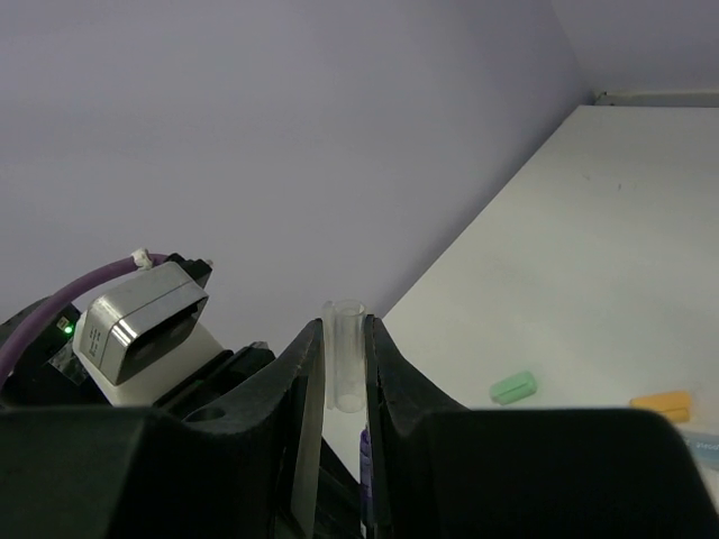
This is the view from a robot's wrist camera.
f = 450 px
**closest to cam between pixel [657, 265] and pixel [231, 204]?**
pixel [657, 265]

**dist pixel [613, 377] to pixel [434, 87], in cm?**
45.3

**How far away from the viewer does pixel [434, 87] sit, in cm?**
64.0

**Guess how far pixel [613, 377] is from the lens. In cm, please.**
40.6

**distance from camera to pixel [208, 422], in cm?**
6.8

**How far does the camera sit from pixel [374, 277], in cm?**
71.5

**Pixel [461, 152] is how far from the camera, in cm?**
69.1

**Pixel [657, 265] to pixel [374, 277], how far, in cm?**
38.8

